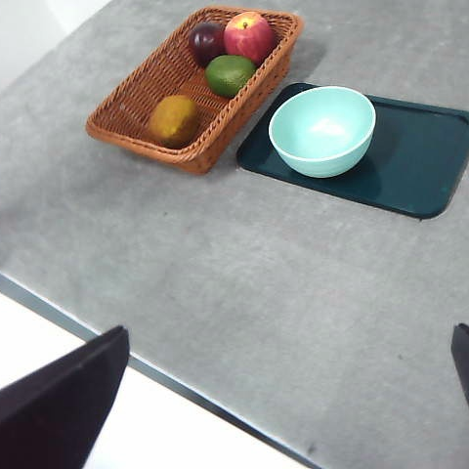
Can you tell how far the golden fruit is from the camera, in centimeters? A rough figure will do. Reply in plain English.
It's 56 cm away.
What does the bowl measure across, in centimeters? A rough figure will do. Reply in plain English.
12 cm
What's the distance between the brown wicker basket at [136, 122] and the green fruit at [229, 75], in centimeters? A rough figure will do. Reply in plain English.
The distance is about 15 cm.
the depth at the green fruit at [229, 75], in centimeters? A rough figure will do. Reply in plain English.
The depth is 58 cm.
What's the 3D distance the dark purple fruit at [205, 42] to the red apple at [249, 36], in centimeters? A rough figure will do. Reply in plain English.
That's roughly 7 cm.
